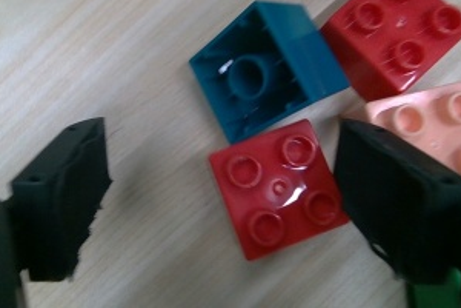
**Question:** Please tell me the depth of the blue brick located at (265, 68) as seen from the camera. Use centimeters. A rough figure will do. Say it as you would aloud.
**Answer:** ten centimetres

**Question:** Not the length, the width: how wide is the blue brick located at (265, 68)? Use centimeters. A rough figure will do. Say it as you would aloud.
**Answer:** four centimetres

